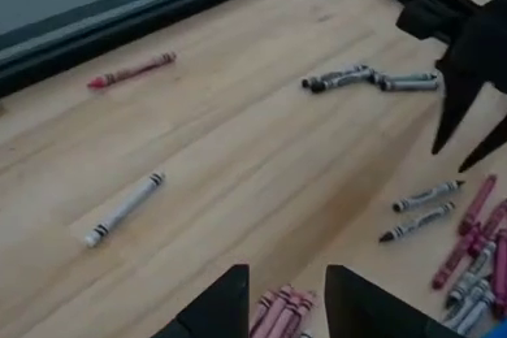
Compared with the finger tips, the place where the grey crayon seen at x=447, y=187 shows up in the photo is higher.
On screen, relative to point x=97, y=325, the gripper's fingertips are higher.
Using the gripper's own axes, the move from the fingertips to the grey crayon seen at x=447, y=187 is 17.7 cm to the right, 6.0 cm down and 29.2 cm forward.
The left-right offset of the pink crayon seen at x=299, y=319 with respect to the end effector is 2.3 cm to the right.
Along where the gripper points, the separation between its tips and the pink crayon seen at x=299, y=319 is 16.2 cm.
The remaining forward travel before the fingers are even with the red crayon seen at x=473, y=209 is 27.8 cm.
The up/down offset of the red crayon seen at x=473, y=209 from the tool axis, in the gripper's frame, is 7.7 cm down.
